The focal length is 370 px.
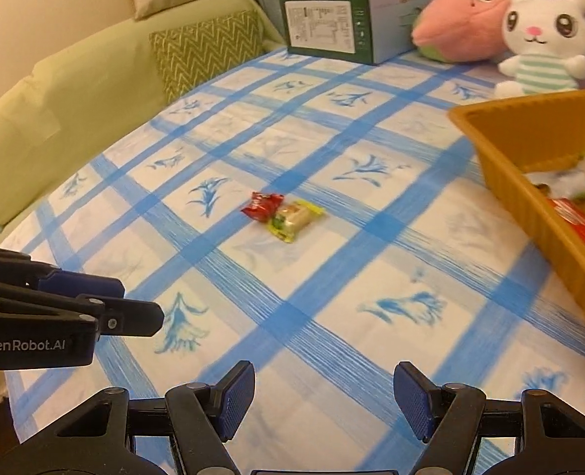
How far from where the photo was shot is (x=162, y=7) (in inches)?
47.56

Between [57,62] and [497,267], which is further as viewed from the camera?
[57,62]

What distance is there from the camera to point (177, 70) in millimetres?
1192

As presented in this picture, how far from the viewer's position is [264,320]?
25.8 cm

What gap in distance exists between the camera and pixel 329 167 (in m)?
0.369

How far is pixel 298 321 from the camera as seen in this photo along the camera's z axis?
0.251 meters

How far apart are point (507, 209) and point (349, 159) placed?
0.530 feet

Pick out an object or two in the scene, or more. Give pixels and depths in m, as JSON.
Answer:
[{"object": "red candy", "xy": [263, 204], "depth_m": 0.324}, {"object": "yellow-green snack packet", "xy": [296, 219], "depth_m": 0.309}, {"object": "orange tray", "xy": [515, 169], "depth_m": 0.218}]

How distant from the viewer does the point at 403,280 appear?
0.255m

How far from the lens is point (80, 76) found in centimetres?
112.3

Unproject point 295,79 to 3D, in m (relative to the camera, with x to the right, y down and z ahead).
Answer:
(0.002, -0.248, 0.551)

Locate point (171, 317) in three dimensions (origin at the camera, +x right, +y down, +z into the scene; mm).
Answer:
(-96, 61, 278)

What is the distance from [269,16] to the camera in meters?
1.388

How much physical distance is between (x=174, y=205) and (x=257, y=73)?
0.341 metres

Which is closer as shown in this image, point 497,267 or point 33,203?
point 497,267

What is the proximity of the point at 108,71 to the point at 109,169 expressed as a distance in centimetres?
94.9

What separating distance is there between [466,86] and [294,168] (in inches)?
11.25

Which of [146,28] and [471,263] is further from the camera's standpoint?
[146,28]
